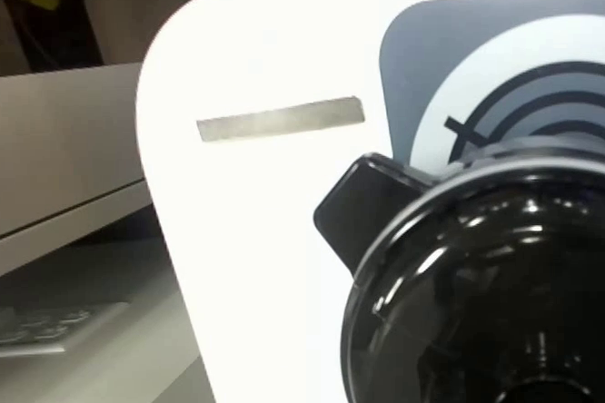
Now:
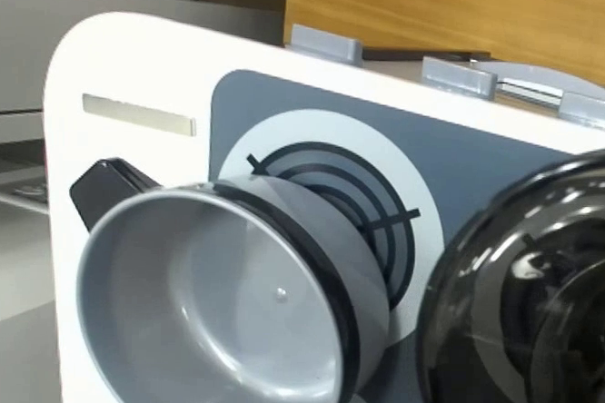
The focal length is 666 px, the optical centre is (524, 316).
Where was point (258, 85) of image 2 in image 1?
[441, 18]
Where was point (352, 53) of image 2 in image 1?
out of view
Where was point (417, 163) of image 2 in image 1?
out of view
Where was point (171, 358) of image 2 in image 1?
out of view
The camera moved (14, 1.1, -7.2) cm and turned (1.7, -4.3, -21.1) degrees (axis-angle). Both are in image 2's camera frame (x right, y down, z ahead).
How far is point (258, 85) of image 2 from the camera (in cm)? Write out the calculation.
Match in image 1: (441, 18)
Lens distortion: small
Corrected for the turn = (441, 18) rotated by (-1.7, 4.3, 21.1) degrees = (598, 40)
Shift in x = 598 - 258 = 340 px
Pixels from centre = 598 - 524 = 74 px
Depth = (focal length * move right - pixels from centre * move ahead) / shift = (666 * 14 - 74 * (-7.2)) / 340 = (9324 - (-532.8)) / 340 = 9856.8 / 340 = 29.0 cm
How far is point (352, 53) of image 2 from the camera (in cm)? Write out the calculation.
Match in image 1: out of view, so can't triangulate
Depth by eye: about 32.4 cm
